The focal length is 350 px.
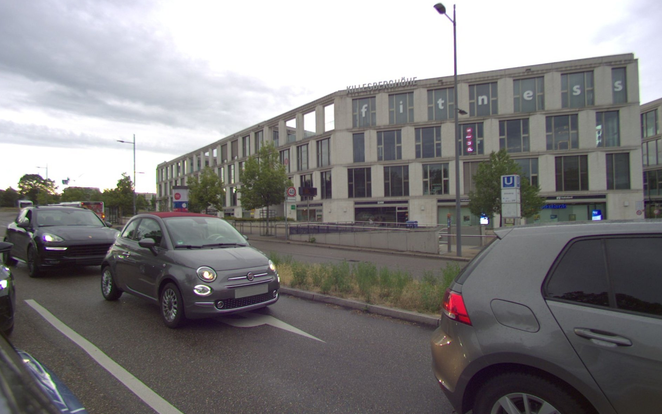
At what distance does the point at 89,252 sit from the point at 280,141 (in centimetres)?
4257

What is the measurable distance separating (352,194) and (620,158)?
26519 mm

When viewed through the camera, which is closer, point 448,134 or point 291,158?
point 448,134

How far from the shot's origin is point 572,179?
34239 millimetres

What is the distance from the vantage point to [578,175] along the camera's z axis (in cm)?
3391

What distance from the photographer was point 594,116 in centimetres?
3357

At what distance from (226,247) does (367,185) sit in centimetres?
3956

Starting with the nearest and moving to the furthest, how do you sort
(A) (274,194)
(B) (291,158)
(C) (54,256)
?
(C) (54,256) → (A) (274,194) → (B) (291,158)

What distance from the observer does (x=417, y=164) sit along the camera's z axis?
3812cm

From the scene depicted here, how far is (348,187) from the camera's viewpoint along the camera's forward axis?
133 feet

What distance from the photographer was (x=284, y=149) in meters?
49.0

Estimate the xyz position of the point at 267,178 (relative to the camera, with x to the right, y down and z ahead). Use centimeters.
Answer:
(-444, -196, 2427)

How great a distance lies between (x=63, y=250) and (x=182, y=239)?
4066mm

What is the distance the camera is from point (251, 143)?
56.1 m

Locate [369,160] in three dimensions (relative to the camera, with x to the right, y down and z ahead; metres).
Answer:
(4.37, -5.10, 39.67)

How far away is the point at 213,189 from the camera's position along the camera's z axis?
29.2 m

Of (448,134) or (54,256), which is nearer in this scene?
(54,256)

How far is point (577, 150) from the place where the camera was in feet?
111

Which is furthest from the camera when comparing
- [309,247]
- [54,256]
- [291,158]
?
[291,158]

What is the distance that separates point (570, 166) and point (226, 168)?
51.3 m

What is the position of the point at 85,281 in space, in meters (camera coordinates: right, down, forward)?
(-5.46, 1.60, 7.67)

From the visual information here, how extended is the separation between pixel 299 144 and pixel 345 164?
8.82 metres

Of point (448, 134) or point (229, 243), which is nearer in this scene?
point (229, 243)
